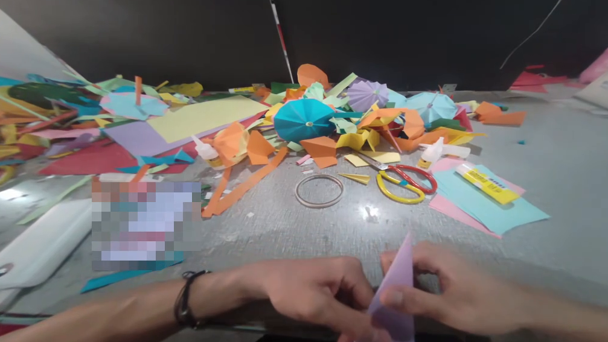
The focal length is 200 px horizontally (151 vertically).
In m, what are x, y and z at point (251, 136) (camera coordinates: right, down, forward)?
(-0.100, -0.090, 0.403)

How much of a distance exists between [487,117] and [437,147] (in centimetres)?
34.5

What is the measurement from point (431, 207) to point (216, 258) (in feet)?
1.082

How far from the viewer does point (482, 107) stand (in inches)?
17.71

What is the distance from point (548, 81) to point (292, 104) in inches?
43.01

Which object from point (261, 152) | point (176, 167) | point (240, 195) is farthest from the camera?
point (176, 167)

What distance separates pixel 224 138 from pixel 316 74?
0.461 m

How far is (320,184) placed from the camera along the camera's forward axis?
0.367 m

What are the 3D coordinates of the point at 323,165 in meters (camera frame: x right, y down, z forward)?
(0.041, -0.017, 0.406)

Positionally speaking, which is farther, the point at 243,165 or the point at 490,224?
the point at 243,165

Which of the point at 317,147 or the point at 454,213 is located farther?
the point at 317,147

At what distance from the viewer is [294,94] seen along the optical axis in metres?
0.533

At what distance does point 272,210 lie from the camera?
0.342 metres

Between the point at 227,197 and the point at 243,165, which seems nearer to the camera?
the point at 227,197

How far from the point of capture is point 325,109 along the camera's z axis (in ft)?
1.354

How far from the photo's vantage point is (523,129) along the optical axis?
0.409 meters

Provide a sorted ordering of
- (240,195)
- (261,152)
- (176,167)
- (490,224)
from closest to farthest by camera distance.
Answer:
1. (490,224)
2. (240,195)
3. (261,152)
4. (176,167)

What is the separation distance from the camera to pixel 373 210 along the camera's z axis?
308 mm

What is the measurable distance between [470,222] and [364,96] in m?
0.426

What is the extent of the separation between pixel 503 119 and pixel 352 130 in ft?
1.455

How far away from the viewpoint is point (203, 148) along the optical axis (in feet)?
1.292

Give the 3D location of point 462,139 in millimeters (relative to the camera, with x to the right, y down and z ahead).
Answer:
(374, -99, 400)

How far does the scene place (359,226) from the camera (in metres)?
0.292
